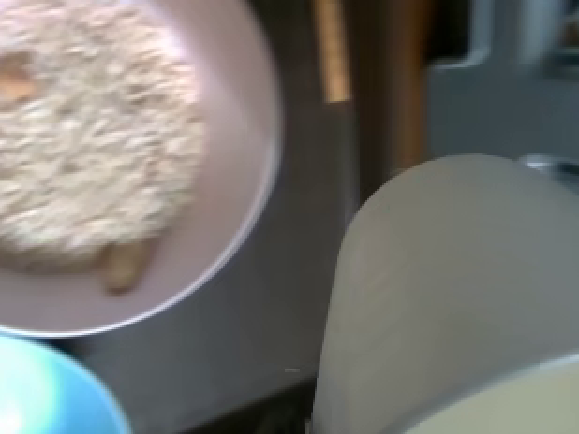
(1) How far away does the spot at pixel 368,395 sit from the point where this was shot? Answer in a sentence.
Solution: The spot at pixel 368,395 has a depth from the camera of 2.9 inches.
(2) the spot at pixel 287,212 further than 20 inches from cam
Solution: No
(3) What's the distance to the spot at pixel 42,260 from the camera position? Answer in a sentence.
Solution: The spot at pixel 42,260 appears at a camera distance of 7.7 inches.
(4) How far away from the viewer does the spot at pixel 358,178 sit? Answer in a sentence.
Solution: The spot at pixel 358,178 appears at a camera distance of 11.0 inches.
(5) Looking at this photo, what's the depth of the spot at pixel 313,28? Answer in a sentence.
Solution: The z-distance from the camera to the spot at pixel 313,28 is 9.7 inches.
